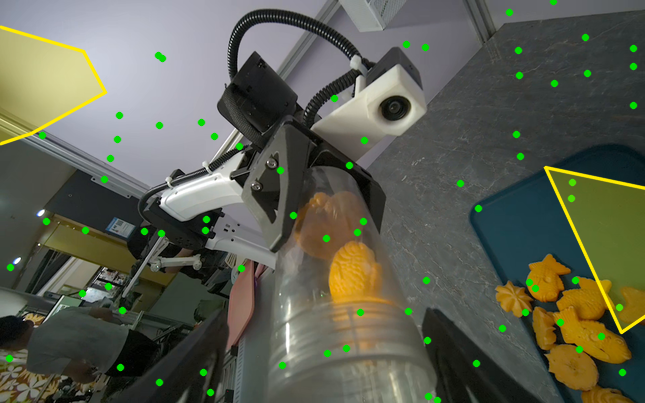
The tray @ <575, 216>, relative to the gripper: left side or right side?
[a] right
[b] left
[a]
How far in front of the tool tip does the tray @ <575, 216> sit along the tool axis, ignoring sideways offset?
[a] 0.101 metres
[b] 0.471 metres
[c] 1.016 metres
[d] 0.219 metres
[d]
